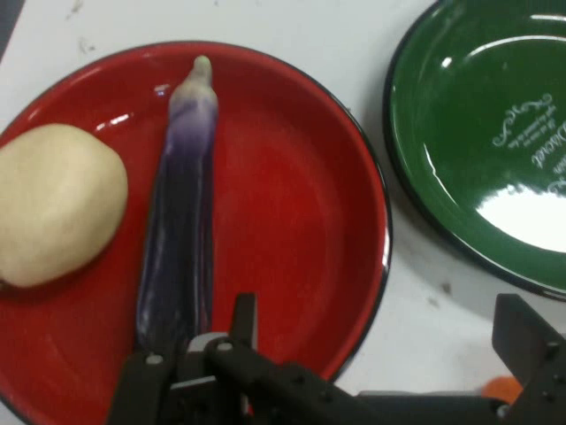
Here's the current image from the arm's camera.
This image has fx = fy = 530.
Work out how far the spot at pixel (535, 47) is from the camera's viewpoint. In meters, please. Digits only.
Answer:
0.365
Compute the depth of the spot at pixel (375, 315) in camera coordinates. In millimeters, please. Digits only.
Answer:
276
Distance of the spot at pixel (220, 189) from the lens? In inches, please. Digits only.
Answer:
13.4
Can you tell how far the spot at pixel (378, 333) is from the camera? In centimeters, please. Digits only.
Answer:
30.4
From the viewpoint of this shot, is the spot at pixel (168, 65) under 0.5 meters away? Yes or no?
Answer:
yes
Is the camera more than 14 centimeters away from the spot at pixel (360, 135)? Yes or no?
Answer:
yes
